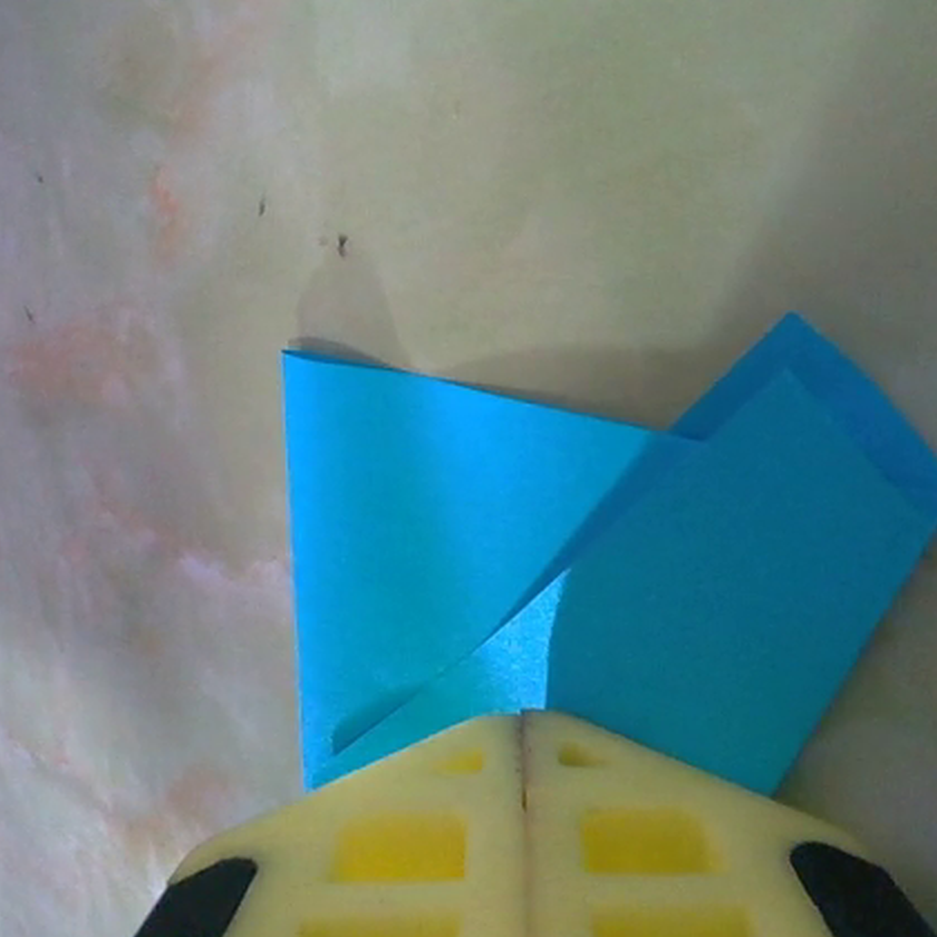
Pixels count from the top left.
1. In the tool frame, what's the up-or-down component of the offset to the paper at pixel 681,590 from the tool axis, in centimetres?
2.6 cm up
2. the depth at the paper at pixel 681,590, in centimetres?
7.7 cm
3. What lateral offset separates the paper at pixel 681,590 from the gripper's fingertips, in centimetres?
1.4 cm right
